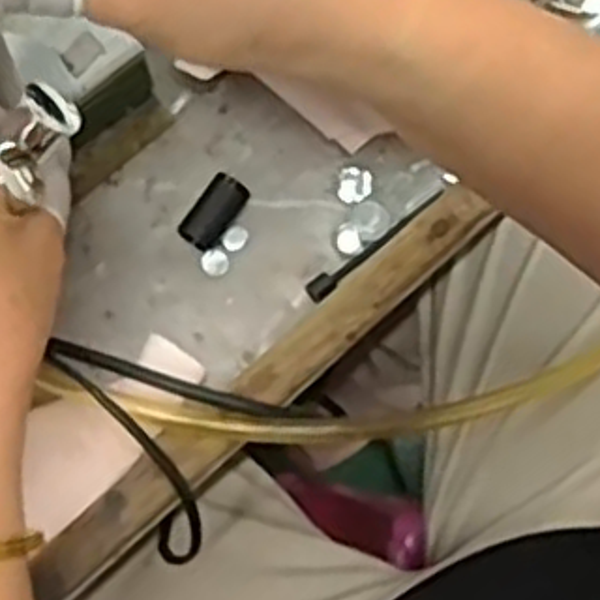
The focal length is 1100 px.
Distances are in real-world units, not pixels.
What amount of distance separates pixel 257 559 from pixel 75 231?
189 mm

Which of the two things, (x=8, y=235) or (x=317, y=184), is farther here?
(x=317, y=184)

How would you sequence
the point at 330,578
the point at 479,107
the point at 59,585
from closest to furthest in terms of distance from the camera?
the point at 479,107, the point at 59,585, the point at 330,578

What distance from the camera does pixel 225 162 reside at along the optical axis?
17.62 inches

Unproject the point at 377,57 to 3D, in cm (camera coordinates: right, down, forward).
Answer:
(2.0, -6.3, 28.2)

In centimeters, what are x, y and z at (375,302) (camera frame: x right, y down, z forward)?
(2.8, 0.1, 42.1)

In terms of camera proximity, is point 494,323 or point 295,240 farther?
point 494,323

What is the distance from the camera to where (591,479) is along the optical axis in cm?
51.2

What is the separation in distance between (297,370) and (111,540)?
0.090m

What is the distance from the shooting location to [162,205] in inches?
17.42

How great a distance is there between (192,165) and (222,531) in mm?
187

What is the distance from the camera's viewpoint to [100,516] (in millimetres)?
393

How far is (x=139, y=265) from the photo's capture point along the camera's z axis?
1.434ft

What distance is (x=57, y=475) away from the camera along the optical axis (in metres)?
0.407

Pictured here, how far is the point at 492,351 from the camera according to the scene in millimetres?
558

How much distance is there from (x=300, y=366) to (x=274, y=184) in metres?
0.081

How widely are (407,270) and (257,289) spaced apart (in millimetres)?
61

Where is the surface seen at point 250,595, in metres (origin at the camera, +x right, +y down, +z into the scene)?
(-0.024, 0.136, 0.522)

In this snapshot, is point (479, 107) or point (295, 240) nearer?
point (479, 107)

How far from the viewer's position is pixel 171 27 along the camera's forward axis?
268 millimetres

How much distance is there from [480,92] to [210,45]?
0.073 metres

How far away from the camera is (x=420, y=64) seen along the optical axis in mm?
285

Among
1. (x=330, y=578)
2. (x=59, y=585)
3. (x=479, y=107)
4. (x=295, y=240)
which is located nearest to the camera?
(x=479, y=107)
